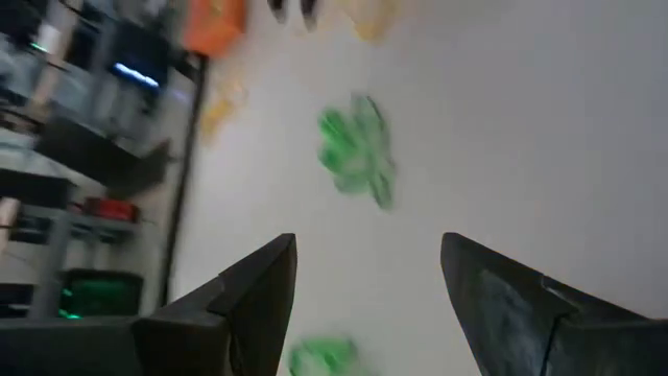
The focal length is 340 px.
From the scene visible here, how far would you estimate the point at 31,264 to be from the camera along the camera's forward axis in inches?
102.60

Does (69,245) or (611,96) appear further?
(69,245)

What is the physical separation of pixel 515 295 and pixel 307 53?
46.5 centimetres

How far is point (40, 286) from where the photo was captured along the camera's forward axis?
2.23 m

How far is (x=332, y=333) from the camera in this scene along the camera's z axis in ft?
1.06

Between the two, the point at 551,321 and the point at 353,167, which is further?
the point at 353,167

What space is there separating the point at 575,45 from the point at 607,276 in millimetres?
170

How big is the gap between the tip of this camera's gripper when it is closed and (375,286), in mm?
212

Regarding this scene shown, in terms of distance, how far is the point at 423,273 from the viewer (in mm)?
283

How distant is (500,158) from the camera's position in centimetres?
26.7

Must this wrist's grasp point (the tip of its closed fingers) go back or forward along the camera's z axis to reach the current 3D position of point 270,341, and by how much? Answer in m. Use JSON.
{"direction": "back", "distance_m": 0.029}

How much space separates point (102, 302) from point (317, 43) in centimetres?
273.3

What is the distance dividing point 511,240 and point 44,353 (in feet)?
0.87

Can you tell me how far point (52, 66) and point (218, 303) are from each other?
3729 millimetres

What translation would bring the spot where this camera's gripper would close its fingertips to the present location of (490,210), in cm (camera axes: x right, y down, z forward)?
(10.9, -0.4, 15.2)

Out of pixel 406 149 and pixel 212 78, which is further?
pixel 212 78

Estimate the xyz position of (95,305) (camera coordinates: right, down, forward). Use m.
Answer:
(-1.712, 0.806, 2.368)

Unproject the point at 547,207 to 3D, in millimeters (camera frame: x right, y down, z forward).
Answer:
(148, 11, 237)

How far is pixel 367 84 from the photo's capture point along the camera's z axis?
382mm

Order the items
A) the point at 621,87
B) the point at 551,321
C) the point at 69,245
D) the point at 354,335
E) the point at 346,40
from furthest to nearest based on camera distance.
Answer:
the point at 69,245 > the point at 346,40 > the point at 354,335 > the point at 621,87 > the point at 551,321

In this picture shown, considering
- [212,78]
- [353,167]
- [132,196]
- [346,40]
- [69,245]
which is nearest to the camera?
[353,167]

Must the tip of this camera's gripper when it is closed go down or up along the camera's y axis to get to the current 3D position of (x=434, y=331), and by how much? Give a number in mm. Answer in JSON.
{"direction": "down", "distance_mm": 91}

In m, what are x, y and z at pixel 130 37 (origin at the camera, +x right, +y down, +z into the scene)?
(-1.886, -1.413, 3.059)

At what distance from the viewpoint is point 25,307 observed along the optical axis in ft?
7.79

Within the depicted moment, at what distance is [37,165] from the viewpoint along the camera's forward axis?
322.2 cm

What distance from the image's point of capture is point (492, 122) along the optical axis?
0.28 metres

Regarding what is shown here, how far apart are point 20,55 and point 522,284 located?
152.32 inches
